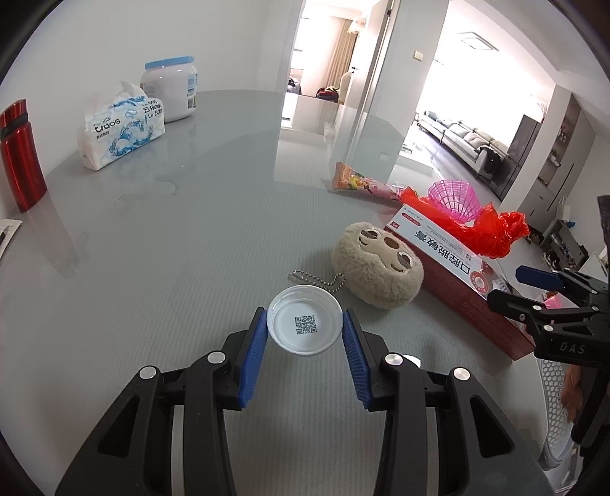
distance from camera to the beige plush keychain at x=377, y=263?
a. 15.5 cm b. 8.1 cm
a. 15.5 cm
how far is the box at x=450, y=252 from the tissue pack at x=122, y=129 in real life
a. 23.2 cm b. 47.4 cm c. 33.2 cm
b. 47.4 cm
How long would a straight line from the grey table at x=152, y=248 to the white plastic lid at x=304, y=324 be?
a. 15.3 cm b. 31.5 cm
a. 15.3 cm
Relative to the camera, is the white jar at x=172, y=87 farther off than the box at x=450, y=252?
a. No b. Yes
b. Yes
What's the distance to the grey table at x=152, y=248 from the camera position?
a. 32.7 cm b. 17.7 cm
b. 17.7 cm
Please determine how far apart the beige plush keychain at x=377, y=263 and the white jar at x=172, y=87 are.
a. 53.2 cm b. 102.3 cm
a. 53.2 cm
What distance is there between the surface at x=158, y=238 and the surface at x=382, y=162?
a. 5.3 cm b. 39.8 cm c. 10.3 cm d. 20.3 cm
b. 39.8 cm
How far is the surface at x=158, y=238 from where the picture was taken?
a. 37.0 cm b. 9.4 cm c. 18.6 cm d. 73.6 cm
c. 18.6 cm
